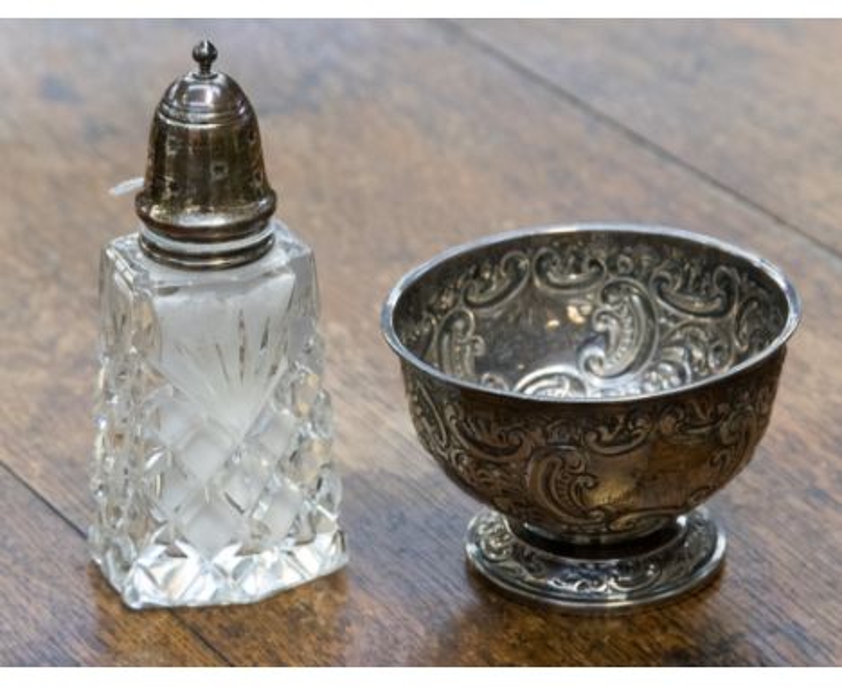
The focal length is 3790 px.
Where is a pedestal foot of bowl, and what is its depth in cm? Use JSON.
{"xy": [596, 563], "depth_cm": 104.9}
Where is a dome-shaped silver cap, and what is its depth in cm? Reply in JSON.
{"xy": [206, 173], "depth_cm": 101.2}
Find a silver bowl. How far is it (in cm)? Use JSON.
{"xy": [591, 398], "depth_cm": 100.2}
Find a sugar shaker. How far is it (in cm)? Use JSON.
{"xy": [213, 371], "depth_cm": 104.3}
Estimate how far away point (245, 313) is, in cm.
103.9
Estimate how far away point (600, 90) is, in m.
1.361
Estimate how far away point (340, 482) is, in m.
1.090
